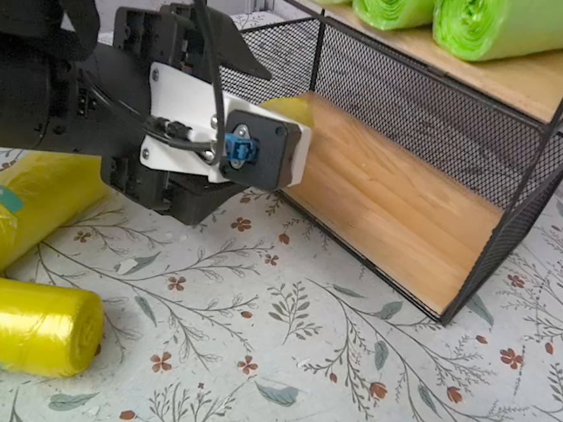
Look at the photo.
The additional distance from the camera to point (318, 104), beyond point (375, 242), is seventeen centimetres.
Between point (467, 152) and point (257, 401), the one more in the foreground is point (257, 401).
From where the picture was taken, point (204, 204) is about twenty-eight centimetres away.
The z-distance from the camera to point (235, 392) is twenty-seven centimetres.
